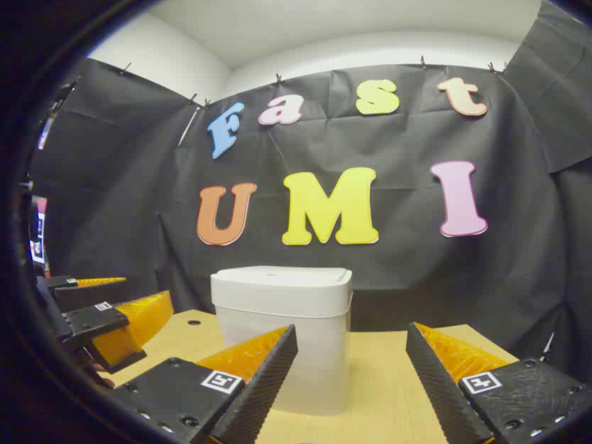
### Distance of pixel <214, 308> from the lens?
A) 19.4cm
B) 91.2cm
C) 8.9cm
D) 42.0cm
B) 91.2cm

### Distance of the bin located at <320, 354> from the lens?
A) 26.0cm
B) 12.2cm
A) 26.0cm

### Distance of pixel <312, 102> from the lens?
A) 68.4cm
B) 96.5cm
B) 96.5cm

